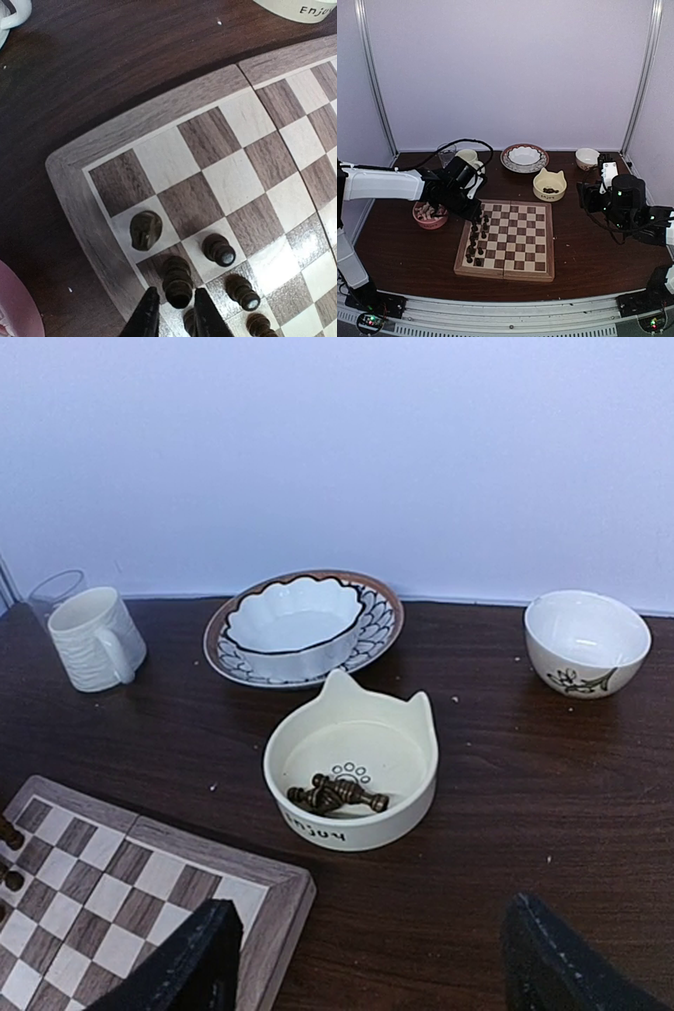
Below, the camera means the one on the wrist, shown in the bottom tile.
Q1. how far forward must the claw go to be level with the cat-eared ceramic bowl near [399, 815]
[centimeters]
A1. About 17.7 cm.

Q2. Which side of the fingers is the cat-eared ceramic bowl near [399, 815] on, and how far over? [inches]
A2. Right 0.8 in.

